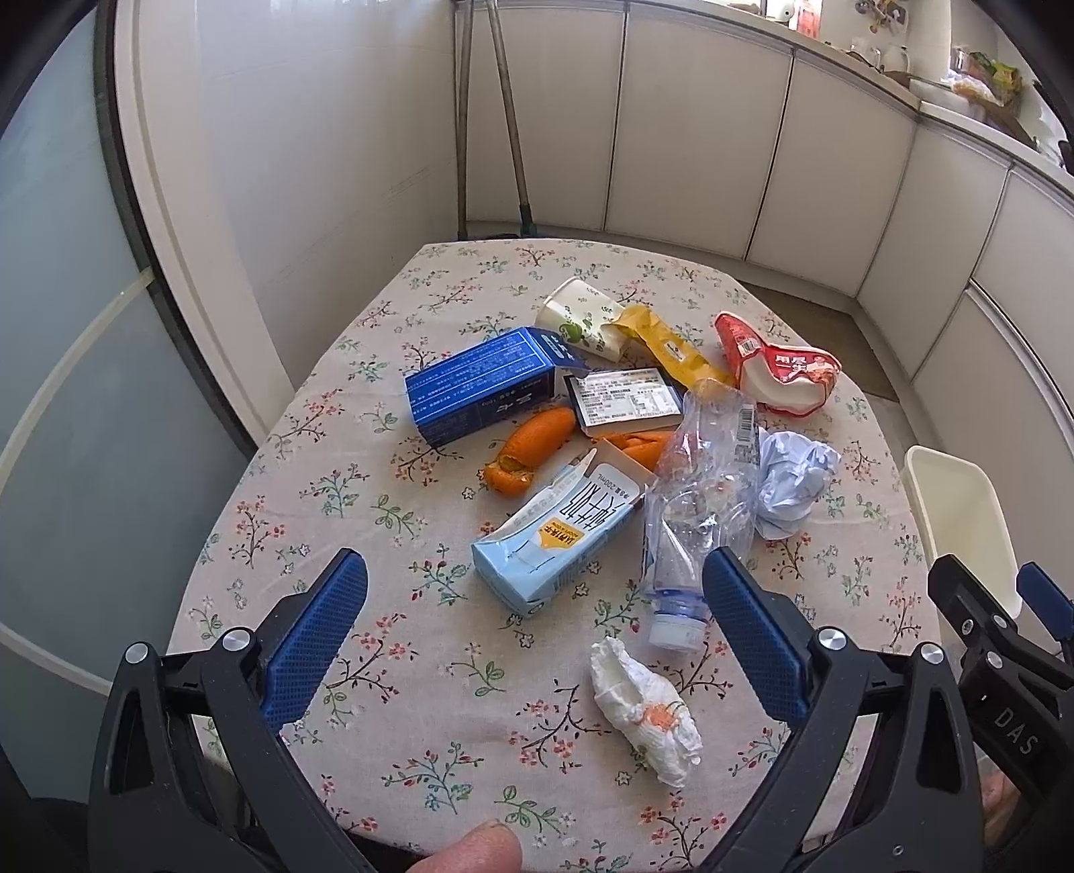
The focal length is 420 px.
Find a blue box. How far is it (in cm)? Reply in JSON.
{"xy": [501, 377], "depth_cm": 30.2}
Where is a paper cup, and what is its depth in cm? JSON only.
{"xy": [576, 310], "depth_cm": 37.8}
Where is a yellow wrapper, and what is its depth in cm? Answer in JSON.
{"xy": [676, 356], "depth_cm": 37.7}
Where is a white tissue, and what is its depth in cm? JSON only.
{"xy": [639, 701], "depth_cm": 18.3}
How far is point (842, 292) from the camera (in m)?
0.950
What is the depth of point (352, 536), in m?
0.267
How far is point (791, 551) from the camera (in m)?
0.265
